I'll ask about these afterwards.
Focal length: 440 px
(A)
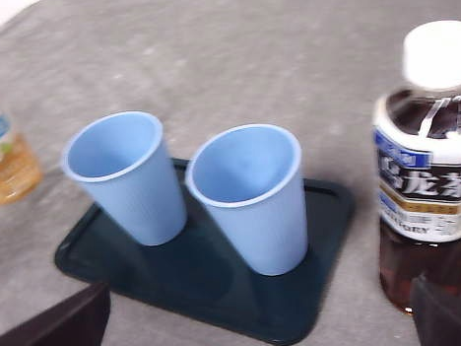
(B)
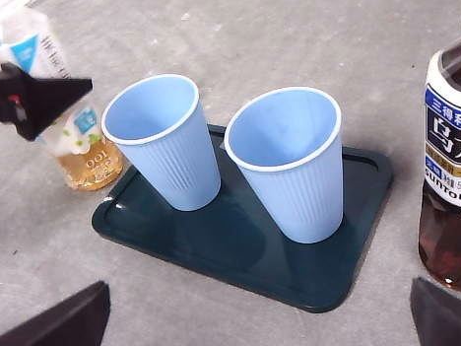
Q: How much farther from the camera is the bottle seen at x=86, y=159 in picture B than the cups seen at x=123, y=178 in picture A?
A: 10.3 cm
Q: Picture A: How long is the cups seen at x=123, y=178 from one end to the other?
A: 12.1 cm
